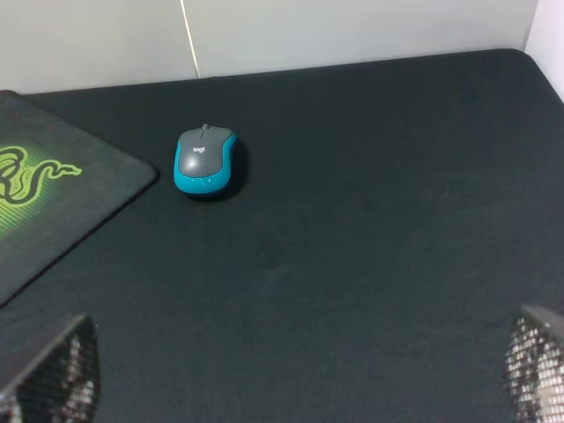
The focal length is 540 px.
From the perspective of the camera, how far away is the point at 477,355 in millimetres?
379

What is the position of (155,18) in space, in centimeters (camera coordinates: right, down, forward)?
(-14.1, -21.3, 59.3)

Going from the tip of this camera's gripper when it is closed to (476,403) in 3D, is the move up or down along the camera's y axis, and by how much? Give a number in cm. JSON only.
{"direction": "down", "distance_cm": 9.5}

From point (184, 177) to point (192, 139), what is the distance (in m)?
0.043

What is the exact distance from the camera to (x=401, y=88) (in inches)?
23.78

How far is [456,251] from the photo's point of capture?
442mm

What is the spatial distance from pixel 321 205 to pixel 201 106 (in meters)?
0.210

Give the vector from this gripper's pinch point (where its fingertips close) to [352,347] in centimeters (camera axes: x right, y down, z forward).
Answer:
(4.7, 6.8, 27.0)

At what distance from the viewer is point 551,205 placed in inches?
18.43

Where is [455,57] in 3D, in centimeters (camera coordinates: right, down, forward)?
(20.1, -18.2, 63.7)

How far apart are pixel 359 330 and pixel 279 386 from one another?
0.072m

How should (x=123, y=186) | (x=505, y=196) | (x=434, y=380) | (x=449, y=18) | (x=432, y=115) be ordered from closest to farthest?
1. (x=434, y=380)
2. (x=505, y=196)
3. (x=123, y=186)
4. (x=432, y=115)
5. (x=449, y=18)

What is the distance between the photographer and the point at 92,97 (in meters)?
0.637

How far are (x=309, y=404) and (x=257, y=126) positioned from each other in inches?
12.29

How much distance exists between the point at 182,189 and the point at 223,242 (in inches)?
2.79

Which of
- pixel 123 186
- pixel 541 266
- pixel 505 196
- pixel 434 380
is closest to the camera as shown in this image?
pixel 434 380

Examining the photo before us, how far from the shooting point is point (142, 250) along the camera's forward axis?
470 millimetres

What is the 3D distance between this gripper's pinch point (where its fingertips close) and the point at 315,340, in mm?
284

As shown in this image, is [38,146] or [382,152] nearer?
[382,152]

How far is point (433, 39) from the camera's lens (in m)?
0.629

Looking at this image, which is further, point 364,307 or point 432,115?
point 432,115

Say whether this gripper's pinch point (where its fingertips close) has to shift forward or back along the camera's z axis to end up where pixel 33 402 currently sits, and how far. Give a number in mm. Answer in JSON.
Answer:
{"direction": "back", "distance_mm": 24}

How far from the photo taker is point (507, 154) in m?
0.517

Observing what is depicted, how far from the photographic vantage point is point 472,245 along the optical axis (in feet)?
1.460

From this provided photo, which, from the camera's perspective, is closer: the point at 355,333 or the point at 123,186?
the point at 355,333

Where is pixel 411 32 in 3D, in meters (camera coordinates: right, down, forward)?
(0.147, -0.207, 0.621)

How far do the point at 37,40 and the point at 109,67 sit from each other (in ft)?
0.263
